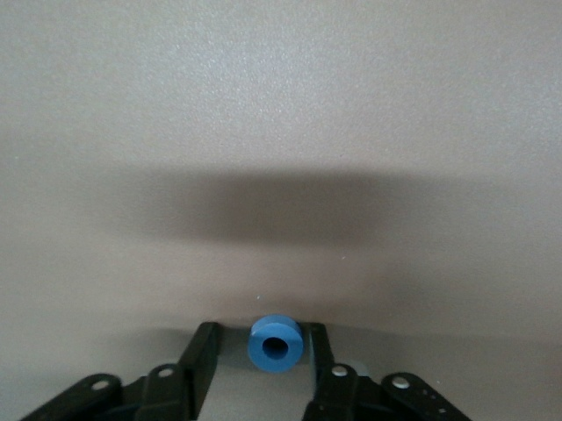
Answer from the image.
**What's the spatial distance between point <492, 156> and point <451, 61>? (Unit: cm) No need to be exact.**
It comes to 4 cm.

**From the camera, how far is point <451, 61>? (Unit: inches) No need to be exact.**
Around 5 in.

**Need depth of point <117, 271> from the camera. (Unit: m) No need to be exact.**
0.15 m.

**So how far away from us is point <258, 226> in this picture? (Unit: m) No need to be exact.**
Roughly 0.15 m.

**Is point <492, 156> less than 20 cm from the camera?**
Yep.

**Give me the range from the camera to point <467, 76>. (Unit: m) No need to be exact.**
Depth: 0.13 m.

